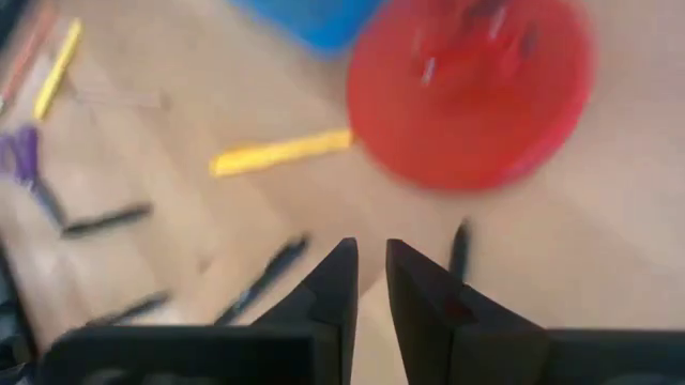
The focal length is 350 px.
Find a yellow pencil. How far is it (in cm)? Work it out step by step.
Pixel: (50, 85)
Opposite edges: (36, 117), (80, 21)
Span in pixels = √((80 - 36)² + (117 - 21)²) = 106 px
Real span ≈ 14.7 cm
Distance from the camera = focal length · real span / span in pixels = 350 · 14.7 / 106 = 48.5 cm
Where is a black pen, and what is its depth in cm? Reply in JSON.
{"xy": [293, 249], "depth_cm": 27.4}
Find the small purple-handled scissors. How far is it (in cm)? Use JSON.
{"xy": [19, 143], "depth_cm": 48.9}
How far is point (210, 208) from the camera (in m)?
0.320
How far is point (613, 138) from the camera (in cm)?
19.3
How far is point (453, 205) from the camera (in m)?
0.227
